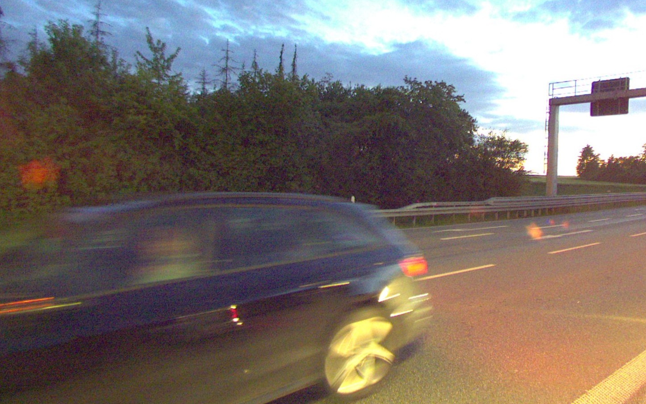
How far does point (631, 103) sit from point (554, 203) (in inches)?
300

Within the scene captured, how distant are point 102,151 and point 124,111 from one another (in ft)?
5.35

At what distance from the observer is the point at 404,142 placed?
23.3m

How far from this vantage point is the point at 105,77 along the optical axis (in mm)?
20678

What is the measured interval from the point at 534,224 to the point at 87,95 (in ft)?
65.4

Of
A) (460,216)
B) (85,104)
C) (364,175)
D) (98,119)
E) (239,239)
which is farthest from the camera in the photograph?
(460,216)

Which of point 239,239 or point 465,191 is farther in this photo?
point 465,191

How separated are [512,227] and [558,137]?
16457mm

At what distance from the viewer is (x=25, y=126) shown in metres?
15.7

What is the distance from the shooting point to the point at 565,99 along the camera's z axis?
28.9 meters

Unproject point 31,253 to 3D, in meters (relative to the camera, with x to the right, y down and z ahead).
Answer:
(-1.89, 0.32, 3.02)

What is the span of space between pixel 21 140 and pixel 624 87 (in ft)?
102

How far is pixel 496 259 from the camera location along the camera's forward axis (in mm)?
9250

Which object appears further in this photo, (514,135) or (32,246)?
(514,135)

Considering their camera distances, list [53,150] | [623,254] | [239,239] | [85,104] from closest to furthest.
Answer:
[239,239] < [623,254] < [53,150] < [85,104]

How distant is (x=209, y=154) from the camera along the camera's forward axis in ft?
61.2

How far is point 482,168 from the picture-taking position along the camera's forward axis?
28471mm

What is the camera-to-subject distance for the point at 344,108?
25106 millimetres

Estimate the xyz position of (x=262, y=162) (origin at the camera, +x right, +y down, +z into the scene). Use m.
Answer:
(-2.75, -1.76, 20.65)

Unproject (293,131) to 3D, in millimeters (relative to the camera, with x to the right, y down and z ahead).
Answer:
(-1334, -3168, 20644)

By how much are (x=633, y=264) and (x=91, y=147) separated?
667 inches

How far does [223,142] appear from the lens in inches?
749

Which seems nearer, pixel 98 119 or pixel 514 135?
pixel 98 119
